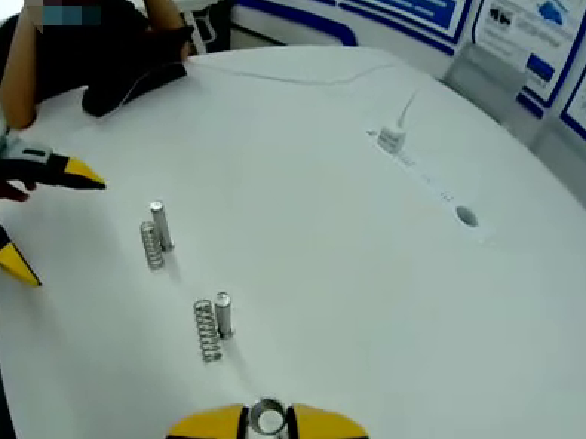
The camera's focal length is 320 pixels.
depth check: the spot at pixel x=460, y=404 vs the spot at pixel x=140, y=236, which is farther
The spot at pixel x=140, y=236.
The spot at pixel x=215, y=335 or the spot at pixel x=502, y=343, farther from camera?
The spot at pixel x=502, y=343.
Taking depth into account, what's the distance between the spot at pixel x=215, y=335 and the spot at pixel x=505, y=338? No need to be exact.
321 mm.
Give the depth of the spot at pixel x=177, y=242 relative to the camera. No need to be exact.
301 mm.
Work out how much farther the spot at pixel x=238, y=3 lies from the camera than the spot at pixel x=505, y=338 does. No need to be exact.
3208 mm.
Taking depth into account, what's the distance between the spot at pixel x=502, y=343 and the spot at pixel x=177, y=242? No need to be exact.
379 mm.
Distance between the spot at pixel x=238, y=3 and the spot at pixel x=460, y=404 please
No need to be exact.
4618 mm.
